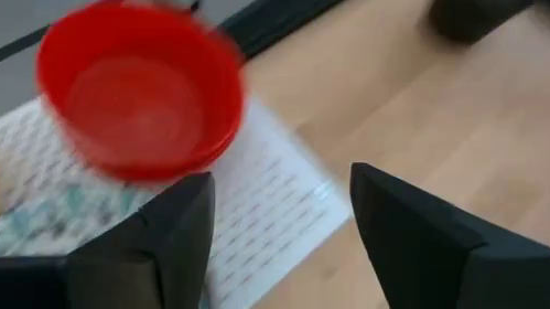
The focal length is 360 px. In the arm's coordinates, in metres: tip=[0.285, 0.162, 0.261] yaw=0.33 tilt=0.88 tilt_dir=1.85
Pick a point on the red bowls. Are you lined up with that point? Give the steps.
Red bowls: at (139, 93)
Spot straight below the gripper: (251, 252)
Gap right in the image ≈ -0.078 m
Gap up in the image ≈ 0.097 m
Image right, in the arm's axes = (cos(yaw), sin(yaw)) = (cos(0.33), sin(0.33)) = (0.946, 0.324)
Image up, in the arm's axes = (-sin(yaw), cos(yaw)) = (-0.324, 0.946)
Move = gap right · image right + gap up · image up = -0.078 · (0.946, 0.324) + 0.097 · (-0.324, 0.946) = (-0.105, 0.066) m
New position = tip + move = (0.285, 0.162) + (-0.105, 0.066) = (0.180, 0.228) m
Length of the move = √((-0.105)² + 0.066²) = 0.124 m
Lined up (within 0.02 m)? 0.124 ≥ 0.02, so no
